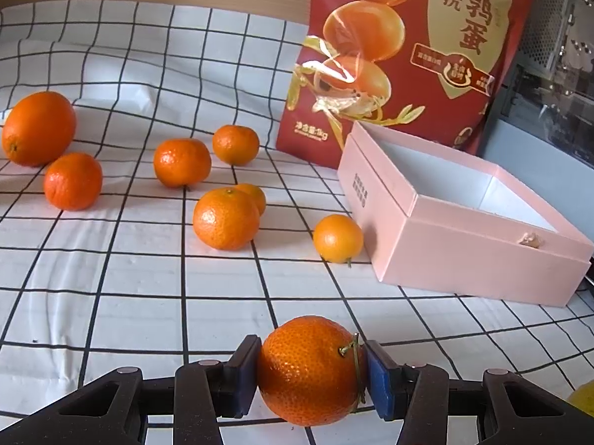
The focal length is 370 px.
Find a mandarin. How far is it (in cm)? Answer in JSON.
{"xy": [309, 370], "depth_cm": 11.9}
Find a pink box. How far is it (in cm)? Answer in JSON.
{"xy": [472, 234], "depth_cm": 23.1}
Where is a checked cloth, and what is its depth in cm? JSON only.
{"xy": [59, 278], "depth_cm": 17.3}
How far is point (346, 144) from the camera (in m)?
0.380
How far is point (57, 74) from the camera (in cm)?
30.5
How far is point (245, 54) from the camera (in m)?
0.406
